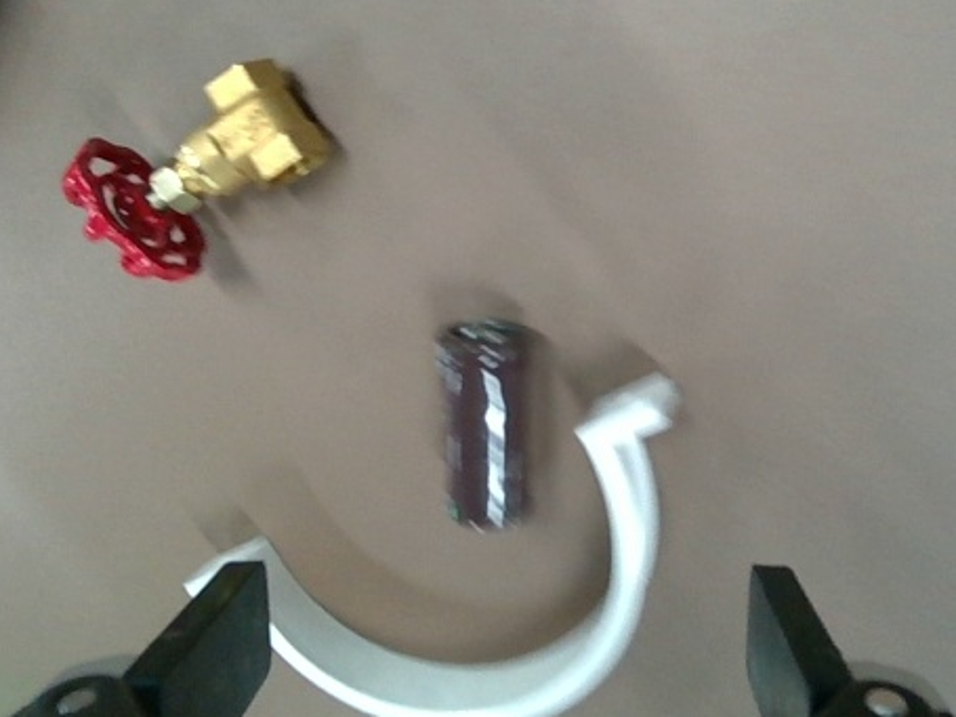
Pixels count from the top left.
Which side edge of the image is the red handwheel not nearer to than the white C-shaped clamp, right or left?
Right
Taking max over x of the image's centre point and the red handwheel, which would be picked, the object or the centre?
The centre
